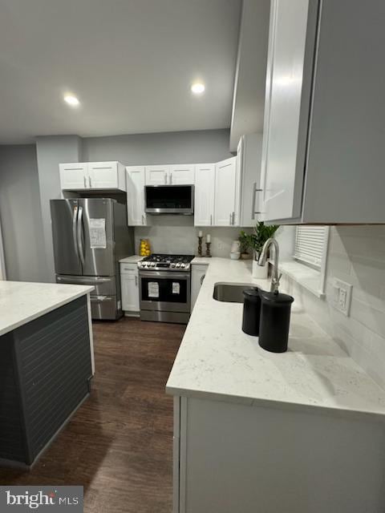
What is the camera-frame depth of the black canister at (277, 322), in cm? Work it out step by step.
Edge pixels: (278, 292), (270, 352)
Actual size across the line of sight ~ 25.0 cm
Apparent size = sqrt((278 - 270)**2 + (352 - 292)**2) = 61 px
Focal length ~ 210 px
Distance = focal length * actual size / apparent size = 210 * 25.0 / 61 = 86.1 cm
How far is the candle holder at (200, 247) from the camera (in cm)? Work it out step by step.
Edge pixels: (200, 236), (199, 256)
Actual size across the line of sight ~ 33.4 cm
Apparent size = sqrt((200 - 199)**2 + (256 - 236)**2) = 20 px
Distance = focal length * actual size / apparent size = 210 * 33.4 / 20 = 350.7 cm
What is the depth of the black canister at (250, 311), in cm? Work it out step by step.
Edge pixels: (252, 287), (250, 335)
Actual size across the line of sight ~ 23.5 cm
Apparent size = sqrt((252 - 250)**2 + (335 - 287)**2) = 48 px
Distance = focal length * actual size / apparent size = 210 * 23.5 / 48 = 102.8 cm
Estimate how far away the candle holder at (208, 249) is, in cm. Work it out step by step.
Edge pixels: (208, 242), (208, 257)
Actual size across the line of sight ~ 24.3 cm
Apparent size = 257 - 242 = 15 px
Distance = focal length * actual size / apparent size = 210 * 24.3 / 15 = 340.2 cm
